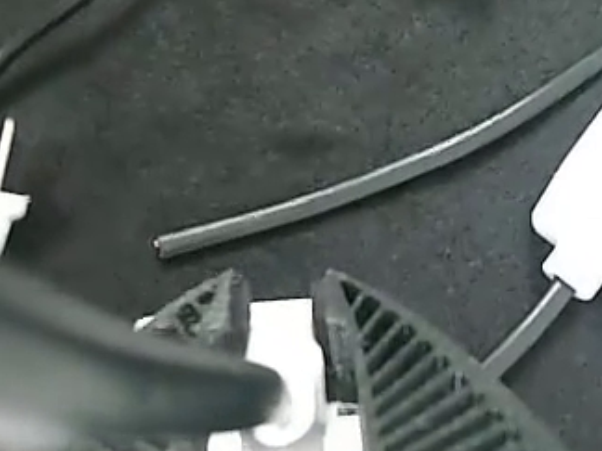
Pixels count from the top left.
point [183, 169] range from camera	18.3 cm
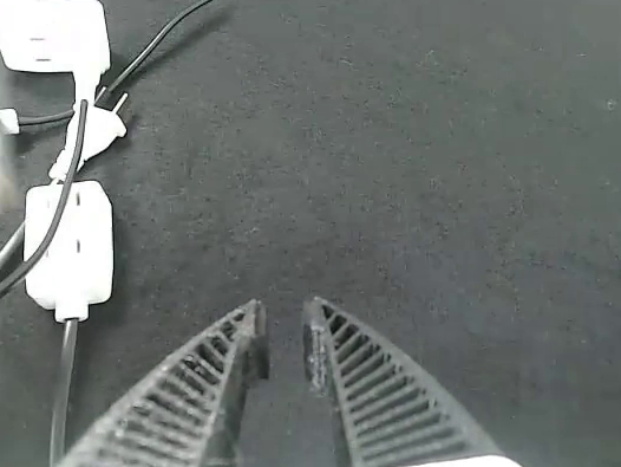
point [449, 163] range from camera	26.7 cm
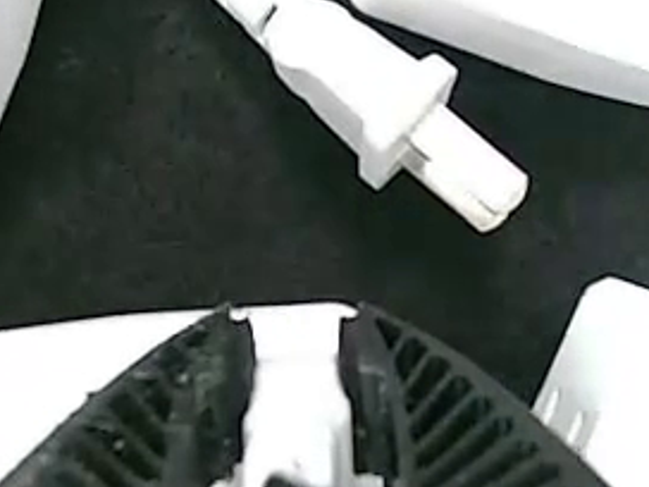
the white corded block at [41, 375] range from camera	12.6 cm
